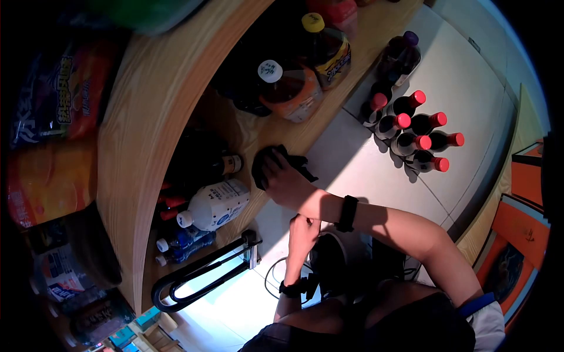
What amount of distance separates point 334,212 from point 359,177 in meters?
0.182

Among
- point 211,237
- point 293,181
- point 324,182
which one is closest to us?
point 293,181

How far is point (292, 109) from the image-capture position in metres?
0.282

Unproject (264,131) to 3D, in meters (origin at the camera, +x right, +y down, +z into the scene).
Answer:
(-0.038, -0.112, 0.430)

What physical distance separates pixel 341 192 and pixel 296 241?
17.1 centimetres

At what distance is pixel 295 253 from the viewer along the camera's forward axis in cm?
37.7

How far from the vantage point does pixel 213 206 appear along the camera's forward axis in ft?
1.090

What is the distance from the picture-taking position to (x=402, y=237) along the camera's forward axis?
22.8cm

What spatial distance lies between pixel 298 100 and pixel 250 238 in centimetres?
44.4

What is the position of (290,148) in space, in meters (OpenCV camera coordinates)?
(0.024, -0.068, 0.411)

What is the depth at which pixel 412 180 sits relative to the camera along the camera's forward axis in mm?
381

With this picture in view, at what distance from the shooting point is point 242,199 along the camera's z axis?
0.413 m

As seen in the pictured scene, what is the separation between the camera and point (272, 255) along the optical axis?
559mm

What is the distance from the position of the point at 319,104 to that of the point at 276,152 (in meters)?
0.146

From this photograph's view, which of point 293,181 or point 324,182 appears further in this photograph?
point 324,182

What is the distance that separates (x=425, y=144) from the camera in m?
0.225

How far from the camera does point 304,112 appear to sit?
320 mm

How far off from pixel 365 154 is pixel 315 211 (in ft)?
0.754

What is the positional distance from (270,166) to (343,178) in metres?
0.193

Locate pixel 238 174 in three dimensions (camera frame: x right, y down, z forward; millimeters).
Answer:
(-108, -9, 464)

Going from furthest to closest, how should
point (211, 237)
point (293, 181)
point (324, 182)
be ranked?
1. point (211, 237)
2. point (324, 182)
3. point (293, 181)
